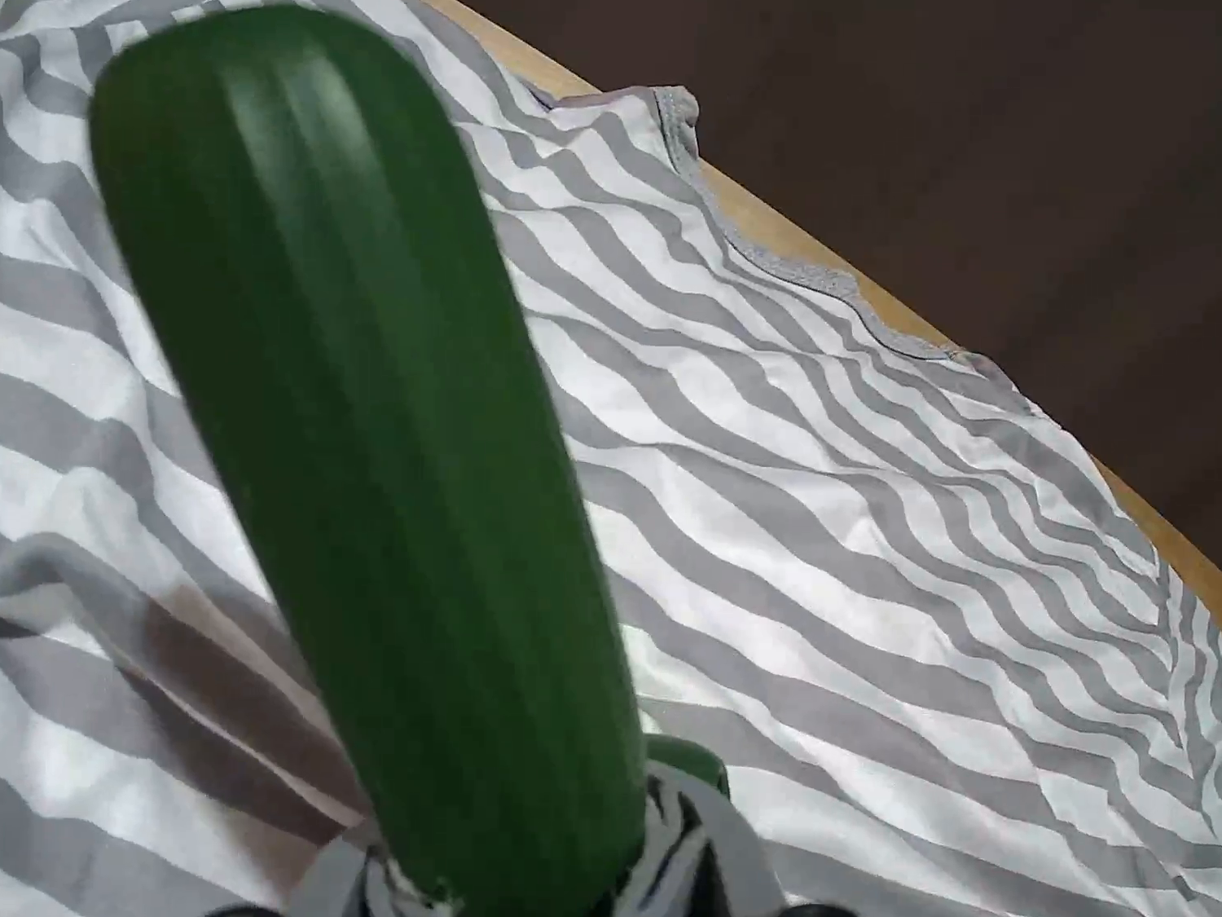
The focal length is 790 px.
The width of the ribbed dark green handle at (299, 218) is 31 mm.
